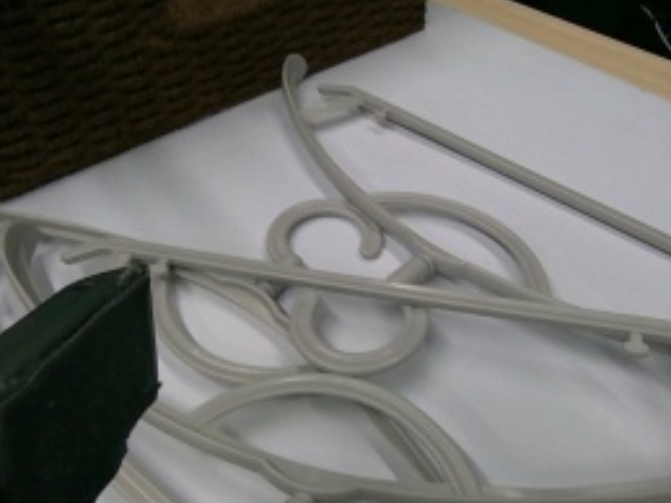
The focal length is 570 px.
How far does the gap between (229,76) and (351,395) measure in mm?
267

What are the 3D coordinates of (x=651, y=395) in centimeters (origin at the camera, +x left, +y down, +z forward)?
(-14.2, 6.4, 24.6)

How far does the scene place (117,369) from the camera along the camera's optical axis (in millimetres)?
72

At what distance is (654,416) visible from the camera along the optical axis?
0.783ft

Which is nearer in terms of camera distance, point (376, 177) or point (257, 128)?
point (376, 177)

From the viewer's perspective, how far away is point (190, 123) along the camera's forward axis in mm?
419

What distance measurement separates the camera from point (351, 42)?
1.527ft

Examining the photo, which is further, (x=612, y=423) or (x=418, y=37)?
(x=418, y=37)

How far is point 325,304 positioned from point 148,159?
182mm

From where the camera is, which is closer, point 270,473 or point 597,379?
point 270,473

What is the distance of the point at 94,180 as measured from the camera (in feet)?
1.250

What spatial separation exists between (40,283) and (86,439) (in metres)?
0.286

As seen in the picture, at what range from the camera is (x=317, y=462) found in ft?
0.776

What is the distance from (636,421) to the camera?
23.8cm

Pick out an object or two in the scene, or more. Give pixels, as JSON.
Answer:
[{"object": "hangers", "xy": [356, 283]}]

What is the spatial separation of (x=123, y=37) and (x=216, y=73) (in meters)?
0.070

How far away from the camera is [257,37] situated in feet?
1.353

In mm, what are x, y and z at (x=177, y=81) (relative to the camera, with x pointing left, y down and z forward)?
(108, -117, 391)
